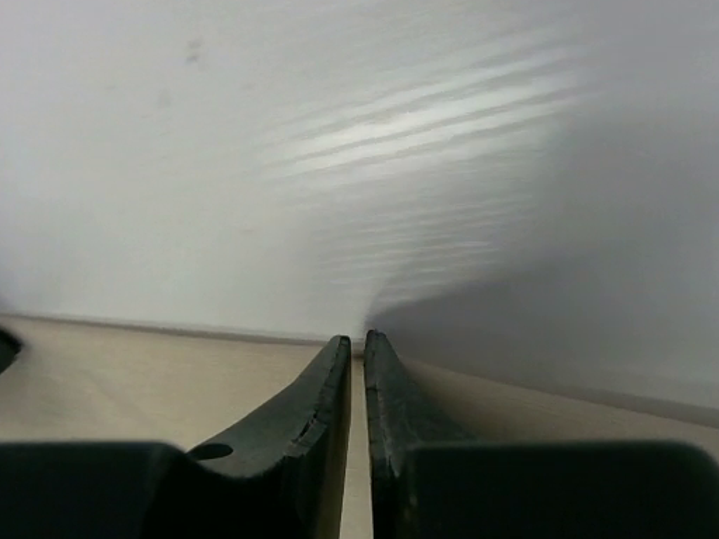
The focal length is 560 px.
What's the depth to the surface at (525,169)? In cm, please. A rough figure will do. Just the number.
12
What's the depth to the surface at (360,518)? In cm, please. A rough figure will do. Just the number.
18
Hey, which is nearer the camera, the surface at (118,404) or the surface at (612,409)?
surface at (612,409)
